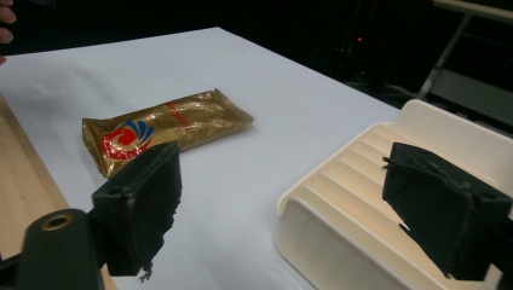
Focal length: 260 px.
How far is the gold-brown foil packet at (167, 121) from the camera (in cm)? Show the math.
True span ≈ 19.2 cm
Edge pixels: (88, 150), (229, 100)
Apparent span = √((229 - 88)² + (150 - 100)²) = 150 px
Depth = focal length · true span / apparent span = 260 · 19.2 / 150 = 33.3 cm
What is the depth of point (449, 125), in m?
0.288
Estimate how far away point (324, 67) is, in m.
1.690
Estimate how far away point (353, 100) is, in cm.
48.4
